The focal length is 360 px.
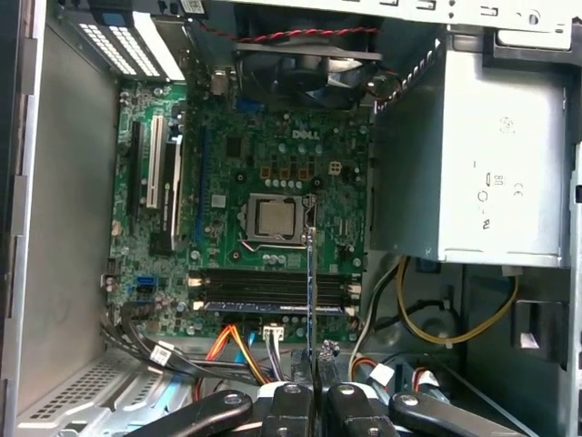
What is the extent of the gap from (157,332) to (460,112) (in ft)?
1.020

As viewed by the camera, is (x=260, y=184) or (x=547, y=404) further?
(x=260, y=184)

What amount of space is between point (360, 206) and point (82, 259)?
254mm

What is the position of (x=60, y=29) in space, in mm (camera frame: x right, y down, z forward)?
(-163, -137, 253)

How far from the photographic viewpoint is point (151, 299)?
1.117 feet

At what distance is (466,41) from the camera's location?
21.8 cm

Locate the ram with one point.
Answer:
[309,291]

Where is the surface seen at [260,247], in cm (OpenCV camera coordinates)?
(-2.8, 2.3, 34.9)

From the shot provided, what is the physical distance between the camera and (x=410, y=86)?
273mm

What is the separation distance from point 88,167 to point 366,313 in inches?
11.25

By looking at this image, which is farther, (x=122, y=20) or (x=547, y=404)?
(x=547, y=404)

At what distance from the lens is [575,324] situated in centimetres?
20.9

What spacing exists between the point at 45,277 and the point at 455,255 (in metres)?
0.275

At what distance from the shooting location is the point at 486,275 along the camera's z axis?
330 millimetres

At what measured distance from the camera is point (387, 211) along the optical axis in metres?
0.318

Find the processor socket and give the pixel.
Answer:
[274,219]

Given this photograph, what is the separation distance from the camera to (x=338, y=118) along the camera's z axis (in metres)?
0.357

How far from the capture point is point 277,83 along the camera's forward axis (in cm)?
26.9

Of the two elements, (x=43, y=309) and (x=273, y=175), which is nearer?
(x=43, y=309)
